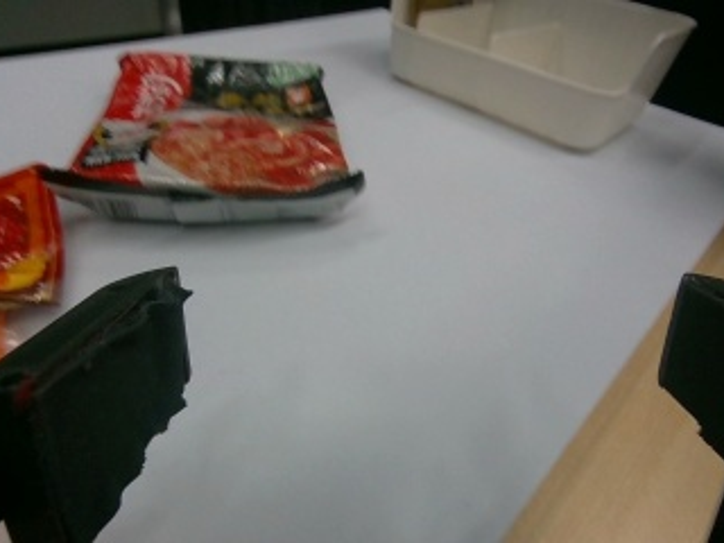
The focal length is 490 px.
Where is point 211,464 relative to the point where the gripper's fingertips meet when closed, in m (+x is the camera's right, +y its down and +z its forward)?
(-0.064, 0.058, 0.054)

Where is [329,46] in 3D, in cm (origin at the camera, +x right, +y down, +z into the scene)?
(-3.5, -24.4, 53.3)

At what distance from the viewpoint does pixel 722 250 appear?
33.4cm

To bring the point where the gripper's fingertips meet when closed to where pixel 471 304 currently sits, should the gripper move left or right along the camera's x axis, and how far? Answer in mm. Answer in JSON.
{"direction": "right", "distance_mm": 41}

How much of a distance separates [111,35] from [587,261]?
1.848 meters

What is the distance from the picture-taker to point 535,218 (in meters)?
0.309

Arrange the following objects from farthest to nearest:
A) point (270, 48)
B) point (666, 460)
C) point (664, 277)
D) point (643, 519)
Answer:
1. point (270, 48)
2. point (664, 277)
3. point (666, 460)
4. point (643, 519)

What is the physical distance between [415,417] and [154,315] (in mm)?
133

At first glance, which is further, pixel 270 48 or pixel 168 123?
pixel 270 48

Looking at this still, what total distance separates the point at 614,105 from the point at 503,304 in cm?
21.1

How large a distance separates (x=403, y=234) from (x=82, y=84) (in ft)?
0.972

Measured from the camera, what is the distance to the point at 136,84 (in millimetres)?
335

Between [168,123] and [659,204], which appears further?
[659,204]

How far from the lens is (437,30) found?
458mm

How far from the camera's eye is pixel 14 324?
0.200 meters

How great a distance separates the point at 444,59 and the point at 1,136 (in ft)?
1.088

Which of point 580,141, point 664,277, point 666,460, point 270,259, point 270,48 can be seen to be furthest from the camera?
point 270,48

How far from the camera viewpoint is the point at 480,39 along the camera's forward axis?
0.498 metres

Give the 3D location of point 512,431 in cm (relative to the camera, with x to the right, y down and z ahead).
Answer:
(5.9, 6.2, 18.9)

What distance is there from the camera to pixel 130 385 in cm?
7.1

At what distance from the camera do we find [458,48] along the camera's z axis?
1.324 feet

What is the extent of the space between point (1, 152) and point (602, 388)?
36.0 centimetres

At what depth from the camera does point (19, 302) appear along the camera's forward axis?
0.202 meters

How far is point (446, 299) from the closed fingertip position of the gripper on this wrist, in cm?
13.2

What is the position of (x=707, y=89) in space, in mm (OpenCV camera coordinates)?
(381, -201, 526)

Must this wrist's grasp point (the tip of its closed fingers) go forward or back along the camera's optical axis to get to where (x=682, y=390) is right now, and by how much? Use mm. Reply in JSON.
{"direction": "back", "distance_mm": 29}

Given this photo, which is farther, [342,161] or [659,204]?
[659,204]
